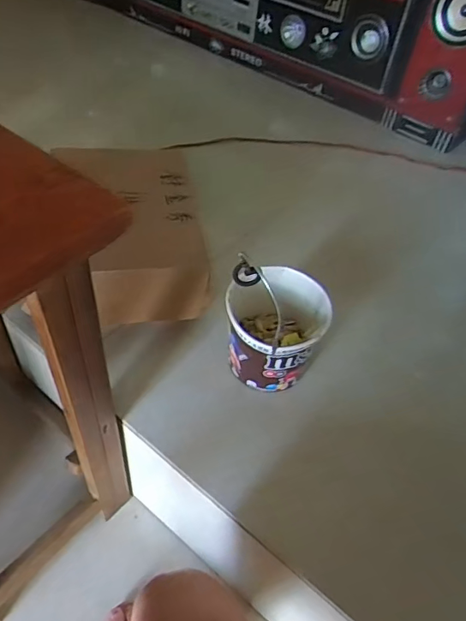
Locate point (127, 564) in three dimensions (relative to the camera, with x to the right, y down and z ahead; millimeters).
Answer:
(-180, 434, 811)

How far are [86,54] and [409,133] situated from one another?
1181 mm

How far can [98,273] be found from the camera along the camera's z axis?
0.758m

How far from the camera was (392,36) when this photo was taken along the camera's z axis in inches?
43.07

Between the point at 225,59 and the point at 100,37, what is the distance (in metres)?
0.517

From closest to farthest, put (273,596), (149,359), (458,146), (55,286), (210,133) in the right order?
(55,286) < (273,596) < (149,359) < (458,146) < (210,133)

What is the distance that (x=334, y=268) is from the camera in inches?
43.97

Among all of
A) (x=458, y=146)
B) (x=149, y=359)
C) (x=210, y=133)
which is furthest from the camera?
(x=210, y=133)

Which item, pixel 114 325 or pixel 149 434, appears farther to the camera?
pixel 114 325

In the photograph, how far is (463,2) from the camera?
3.271 feet

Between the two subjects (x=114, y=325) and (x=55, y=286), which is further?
(x=114, y=325)

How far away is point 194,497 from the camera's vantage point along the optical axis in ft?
2.145

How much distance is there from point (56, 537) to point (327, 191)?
110.9cm

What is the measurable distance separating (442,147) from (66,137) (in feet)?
4.533

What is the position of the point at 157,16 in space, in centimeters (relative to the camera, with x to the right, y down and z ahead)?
(-23.2, -88.8, 154.1)

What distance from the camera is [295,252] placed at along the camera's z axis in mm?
941

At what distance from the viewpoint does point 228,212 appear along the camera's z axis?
3.771ft

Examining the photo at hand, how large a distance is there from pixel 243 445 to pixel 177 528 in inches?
8.32

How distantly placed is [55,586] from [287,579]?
1.443ft

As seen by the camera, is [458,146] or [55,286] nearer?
[55,286]

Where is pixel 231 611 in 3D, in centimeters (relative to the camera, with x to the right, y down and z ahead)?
(-0.1, 24.8, 39.4)

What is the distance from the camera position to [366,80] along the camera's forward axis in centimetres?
119.9

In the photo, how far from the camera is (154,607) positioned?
0.382 metres
